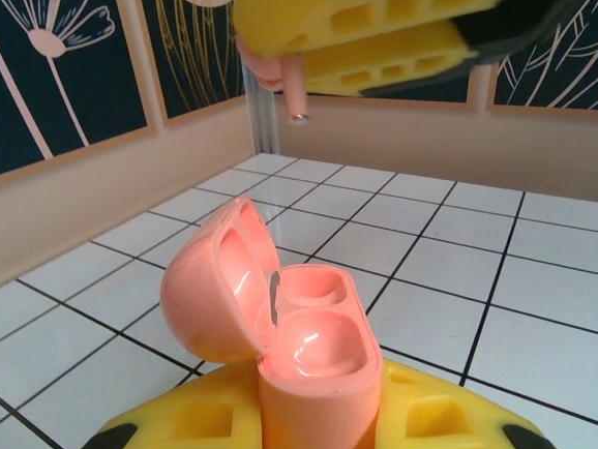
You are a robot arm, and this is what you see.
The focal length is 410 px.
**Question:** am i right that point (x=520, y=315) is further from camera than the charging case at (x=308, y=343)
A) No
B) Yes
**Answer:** B) Yes

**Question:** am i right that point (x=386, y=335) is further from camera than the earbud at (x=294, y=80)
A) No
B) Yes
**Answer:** B) Yes

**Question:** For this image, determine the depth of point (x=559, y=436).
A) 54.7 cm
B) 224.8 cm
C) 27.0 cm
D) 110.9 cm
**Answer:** C) 27.0 cm

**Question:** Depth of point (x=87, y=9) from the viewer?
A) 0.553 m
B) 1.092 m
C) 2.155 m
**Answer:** A) 0.553 m

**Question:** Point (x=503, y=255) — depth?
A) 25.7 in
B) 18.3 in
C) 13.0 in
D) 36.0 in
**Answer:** B) 18.3 in

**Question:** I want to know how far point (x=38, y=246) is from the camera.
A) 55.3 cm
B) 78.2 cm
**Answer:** A) 55.3 cm

